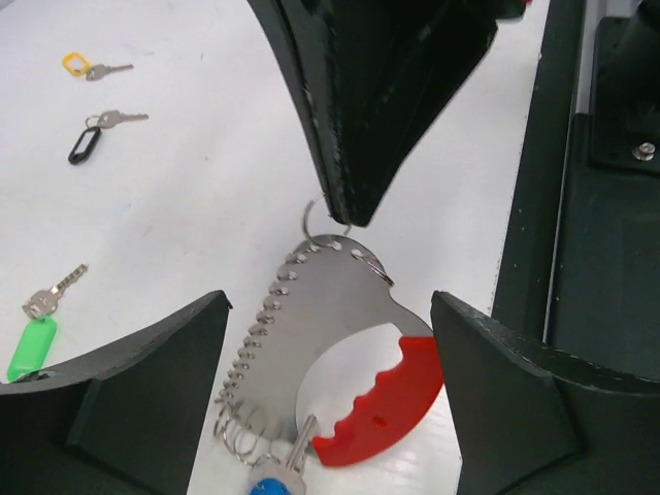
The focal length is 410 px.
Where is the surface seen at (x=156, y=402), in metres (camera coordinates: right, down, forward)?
(-0.040, 0.034, 0.092)

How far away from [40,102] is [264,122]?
26.2cm

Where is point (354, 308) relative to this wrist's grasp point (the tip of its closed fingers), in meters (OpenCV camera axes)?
(0.011, 0.006, 0.019)

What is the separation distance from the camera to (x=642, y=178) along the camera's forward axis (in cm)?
29.9

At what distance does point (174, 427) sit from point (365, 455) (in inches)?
5.42

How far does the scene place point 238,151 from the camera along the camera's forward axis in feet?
1.189

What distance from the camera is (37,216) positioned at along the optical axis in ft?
1.143

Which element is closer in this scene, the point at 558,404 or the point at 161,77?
the point at 558,404

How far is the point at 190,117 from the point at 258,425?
30.0cm

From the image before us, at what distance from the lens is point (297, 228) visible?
31.3cm

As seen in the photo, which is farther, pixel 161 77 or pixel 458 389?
pixel 161 77

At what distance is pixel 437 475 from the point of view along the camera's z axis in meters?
0.219

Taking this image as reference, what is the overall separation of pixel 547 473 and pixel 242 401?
17.7 centimetres

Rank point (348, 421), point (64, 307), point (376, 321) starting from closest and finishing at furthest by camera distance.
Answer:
point (376, 321)
point (348, 421)
point (64, 307)

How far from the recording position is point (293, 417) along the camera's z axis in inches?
8.68

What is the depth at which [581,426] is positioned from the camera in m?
0.061

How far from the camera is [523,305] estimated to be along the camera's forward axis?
0.871ft

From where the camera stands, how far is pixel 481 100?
364 millimetres

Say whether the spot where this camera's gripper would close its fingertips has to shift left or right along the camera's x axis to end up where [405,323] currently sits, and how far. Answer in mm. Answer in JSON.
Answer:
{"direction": "right", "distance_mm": 32}

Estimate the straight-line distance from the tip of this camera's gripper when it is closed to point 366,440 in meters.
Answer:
0.097

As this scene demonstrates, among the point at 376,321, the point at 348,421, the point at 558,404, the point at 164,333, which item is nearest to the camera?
the point at 558,404

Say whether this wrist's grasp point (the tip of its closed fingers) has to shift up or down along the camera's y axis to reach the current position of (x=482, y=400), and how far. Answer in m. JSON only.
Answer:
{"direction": "down", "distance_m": 0.020}

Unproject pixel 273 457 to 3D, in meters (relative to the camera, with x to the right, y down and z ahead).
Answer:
(-0.034, 0.117, 0.231)

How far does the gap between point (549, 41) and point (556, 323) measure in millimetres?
300

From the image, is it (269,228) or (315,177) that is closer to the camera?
(269,228)

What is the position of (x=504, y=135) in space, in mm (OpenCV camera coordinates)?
(146, -100, 340)

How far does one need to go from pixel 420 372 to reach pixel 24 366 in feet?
0.881
